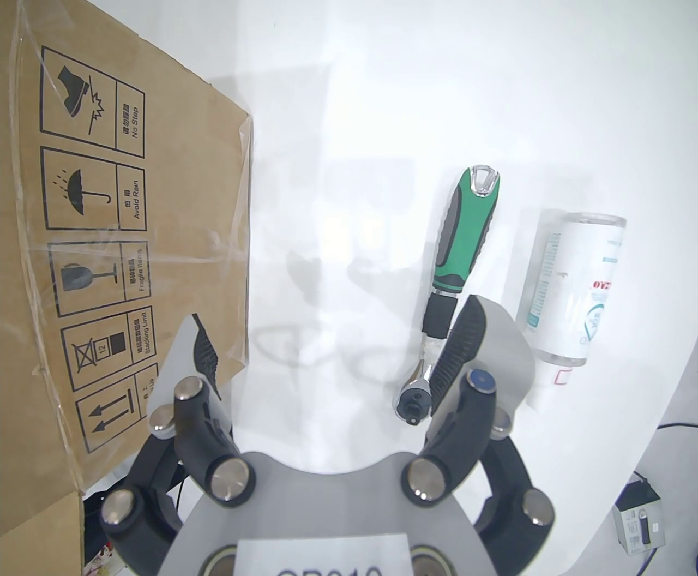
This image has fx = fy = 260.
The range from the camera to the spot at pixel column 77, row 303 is eleven centimetres.
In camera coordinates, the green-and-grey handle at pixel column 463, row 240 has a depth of eighteen centimetres.
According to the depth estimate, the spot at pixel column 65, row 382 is eleven centimetres from the camera.
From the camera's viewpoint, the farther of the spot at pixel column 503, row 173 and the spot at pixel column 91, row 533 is the spot at pixel column 91, row 533.
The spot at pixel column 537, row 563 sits twenty-four centimetres from the camera.
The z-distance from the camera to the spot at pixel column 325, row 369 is twenty-six centimetres.
